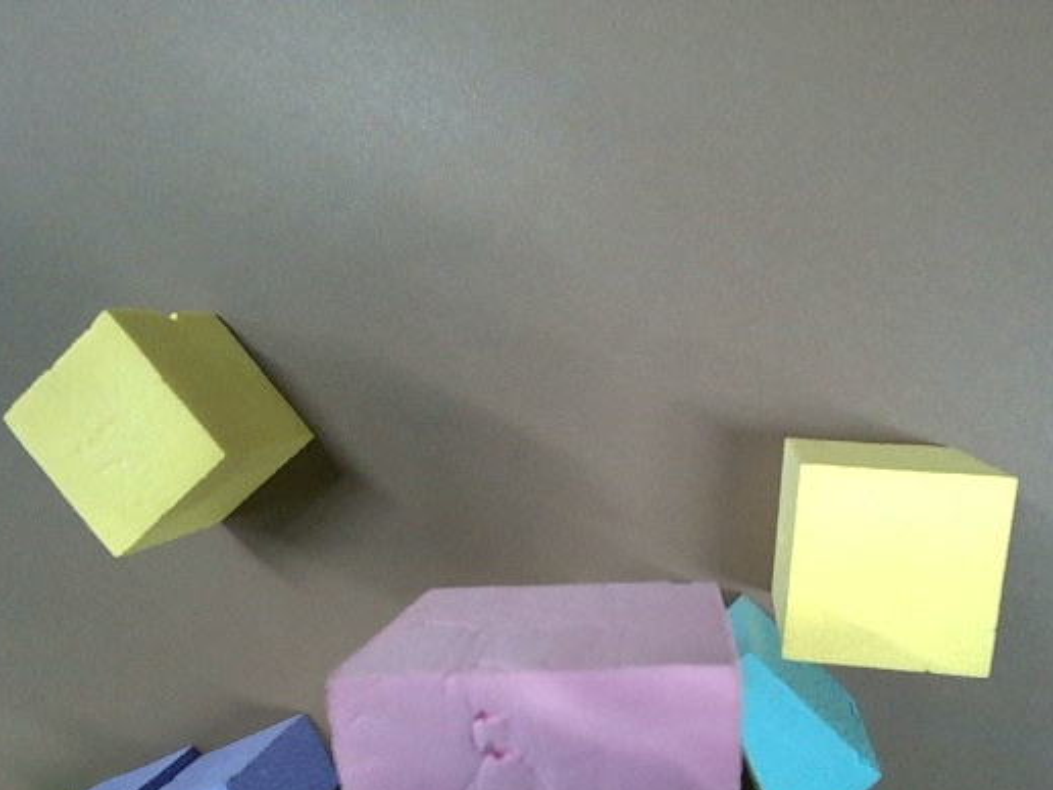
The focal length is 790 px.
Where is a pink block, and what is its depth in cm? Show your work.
Position in the image: (535, 739)
Opposite edges: (343, 786), (739, 779)
Span in the image = √((739 − 343)² + (786 − 779)²) = 396 px
Physical span ≈ 6.0 cm
Distance = focal length × physical span ÷ span in the image = 790 × 6.0 ÷ 396 = 12.0 cm
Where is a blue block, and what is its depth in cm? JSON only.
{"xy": [809, 746], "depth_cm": 24.7}
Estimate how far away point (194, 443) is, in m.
0.258
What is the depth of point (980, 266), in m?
0.267
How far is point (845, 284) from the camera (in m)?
0.275
